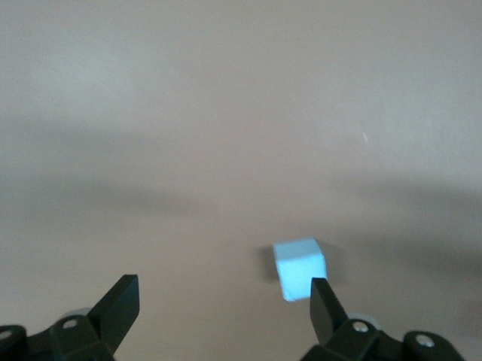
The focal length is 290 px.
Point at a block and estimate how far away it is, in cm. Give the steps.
Pixel: (300, 268)
Endpoints: (295, 240), (308, 297)
Span in pixels = √((308 - 295)² + (297 - 240)²) = 58 px
Real span ≈ 7.8 cm
Distance = focal length · real span / span in pixels = 290 · 7.8 / 58 = 39.0 cm
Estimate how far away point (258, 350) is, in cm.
45.5
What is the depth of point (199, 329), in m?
0.454
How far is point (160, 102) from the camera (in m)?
0.393
